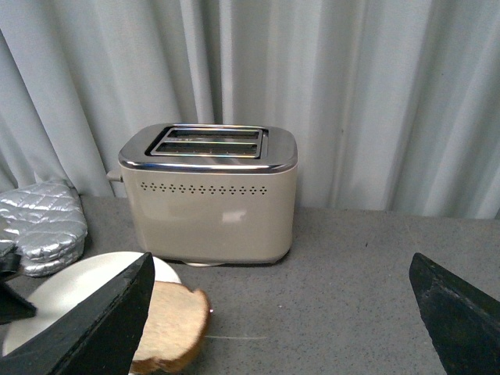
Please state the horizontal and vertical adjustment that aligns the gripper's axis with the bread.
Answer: Left 8.4 cm / down 20.9 cm
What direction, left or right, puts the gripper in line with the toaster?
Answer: Left
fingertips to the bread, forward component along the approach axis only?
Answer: 12.8 cm
